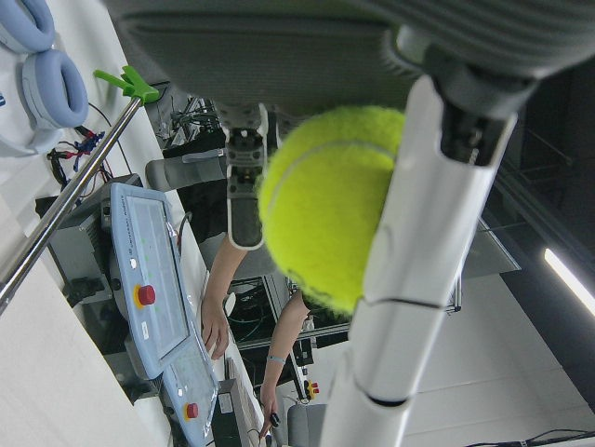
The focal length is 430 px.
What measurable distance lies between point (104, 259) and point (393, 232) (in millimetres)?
626

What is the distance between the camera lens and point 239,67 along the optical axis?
0.10 metres

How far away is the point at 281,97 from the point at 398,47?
0.03 meters

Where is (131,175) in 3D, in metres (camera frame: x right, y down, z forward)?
(-0.305, -0.084, 0.782)

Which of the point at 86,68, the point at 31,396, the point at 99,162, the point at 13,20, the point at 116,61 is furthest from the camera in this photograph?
the point at 116,61

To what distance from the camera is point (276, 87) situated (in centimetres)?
10.1

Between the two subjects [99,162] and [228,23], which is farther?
[99,162]

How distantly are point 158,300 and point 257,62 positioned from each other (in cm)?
70.1

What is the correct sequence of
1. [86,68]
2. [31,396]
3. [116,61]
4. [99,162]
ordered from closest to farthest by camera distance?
[31,396] → [99,162] → [86,68] → [116,61]

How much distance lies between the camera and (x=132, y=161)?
3.113ft

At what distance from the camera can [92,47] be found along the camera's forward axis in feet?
2.79

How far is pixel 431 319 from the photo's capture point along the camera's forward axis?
0.10 metres

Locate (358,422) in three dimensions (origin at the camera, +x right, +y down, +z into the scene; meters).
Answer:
(0.016, 0.053, 0.113)

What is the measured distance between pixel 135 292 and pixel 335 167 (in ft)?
1.96

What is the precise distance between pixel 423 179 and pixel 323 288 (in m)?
0.05

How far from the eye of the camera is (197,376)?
3.351 ft

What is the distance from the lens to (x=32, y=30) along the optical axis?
0.52m

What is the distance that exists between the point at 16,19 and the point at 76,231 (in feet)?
0.88

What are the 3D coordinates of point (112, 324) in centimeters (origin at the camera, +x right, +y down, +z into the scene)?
(-30.1, 16.5, 69.1)

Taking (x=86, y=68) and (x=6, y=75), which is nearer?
(x=6, y=75)

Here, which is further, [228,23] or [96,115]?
[96,115]

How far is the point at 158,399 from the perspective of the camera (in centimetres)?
86.6

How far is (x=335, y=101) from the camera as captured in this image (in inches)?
4.21
